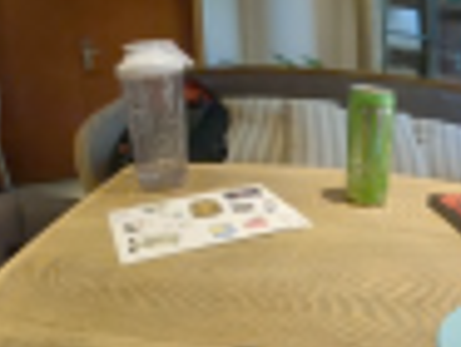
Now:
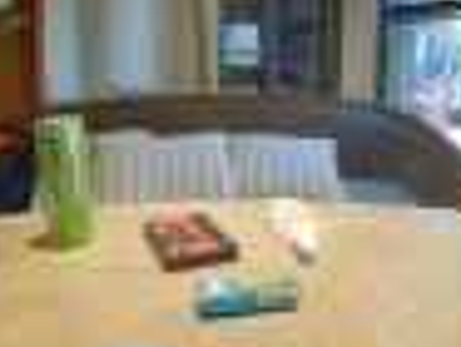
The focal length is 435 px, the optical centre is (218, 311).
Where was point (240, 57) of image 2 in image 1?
[401, 40]
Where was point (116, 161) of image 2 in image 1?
[314, 127]
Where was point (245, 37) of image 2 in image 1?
[405, 21]
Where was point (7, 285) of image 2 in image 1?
[331, 230]
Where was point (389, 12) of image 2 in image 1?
out of view
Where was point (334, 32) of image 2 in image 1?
out of view
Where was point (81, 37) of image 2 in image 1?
[240, 2]
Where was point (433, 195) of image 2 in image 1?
out of view
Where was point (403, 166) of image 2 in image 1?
out of view
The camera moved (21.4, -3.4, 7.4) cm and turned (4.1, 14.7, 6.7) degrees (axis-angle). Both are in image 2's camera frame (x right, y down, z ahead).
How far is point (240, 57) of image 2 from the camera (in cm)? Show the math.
Same point in image 1: (401, 40)
Lens distortion: too large to triangulate
Estimated depth ≈ 228.6 cm
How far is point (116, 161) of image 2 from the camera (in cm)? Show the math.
Same point in image 1: (314, 127)
Lens distortion: too large to triangulate
Estimated depth ≈ 124.0 cm
